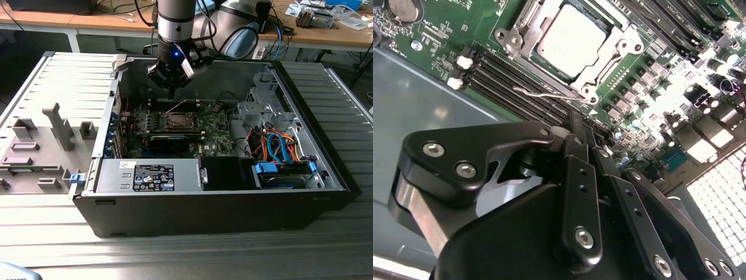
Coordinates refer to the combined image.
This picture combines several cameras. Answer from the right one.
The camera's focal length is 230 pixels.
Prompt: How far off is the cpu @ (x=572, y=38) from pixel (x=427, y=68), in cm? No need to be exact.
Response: 13 centimeters

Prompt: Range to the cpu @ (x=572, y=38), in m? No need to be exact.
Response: 0.17 meters

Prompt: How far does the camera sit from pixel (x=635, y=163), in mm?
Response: 250 millimeters

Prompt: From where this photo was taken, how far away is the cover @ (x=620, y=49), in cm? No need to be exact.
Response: 18 centimeters

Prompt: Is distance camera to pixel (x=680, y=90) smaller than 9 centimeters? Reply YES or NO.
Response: NO

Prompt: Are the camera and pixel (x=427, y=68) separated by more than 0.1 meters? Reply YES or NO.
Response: YES

